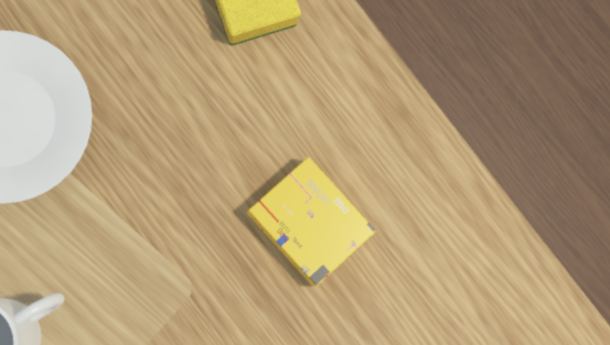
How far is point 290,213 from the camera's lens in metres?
0.816

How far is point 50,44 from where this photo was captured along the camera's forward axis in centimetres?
82.4

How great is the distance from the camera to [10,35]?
2.695ft

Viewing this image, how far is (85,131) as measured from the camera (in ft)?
2.684

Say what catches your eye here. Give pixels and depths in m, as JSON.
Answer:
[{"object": "box", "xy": [311, 222], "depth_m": 0.818}, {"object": "plate", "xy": [2, 117], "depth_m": 0.823}]

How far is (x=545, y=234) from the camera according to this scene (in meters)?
1.730

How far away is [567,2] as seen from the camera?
179.6 centimetres
